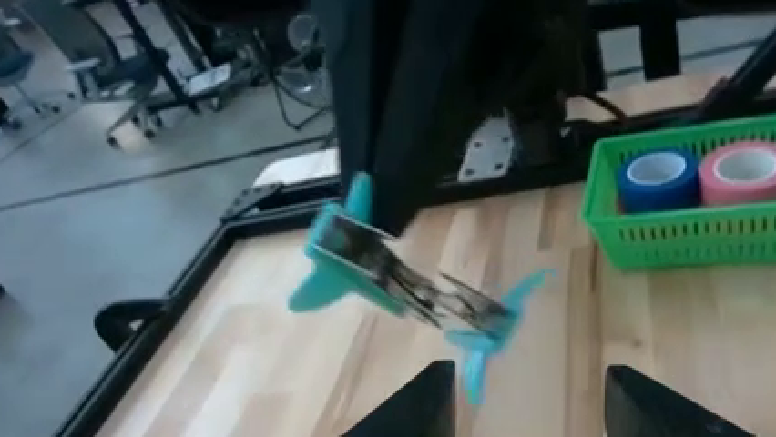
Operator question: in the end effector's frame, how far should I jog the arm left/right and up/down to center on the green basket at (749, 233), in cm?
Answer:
17.4 centimeters right / 4.8 centimeters down
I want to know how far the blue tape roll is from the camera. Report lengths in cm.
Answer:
about 46.1 centimeters
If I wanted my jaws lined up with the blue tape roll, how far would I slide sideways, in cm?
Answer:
13.2 centimeters right
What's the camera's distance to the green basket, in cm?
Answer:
about 40.1 centimeters
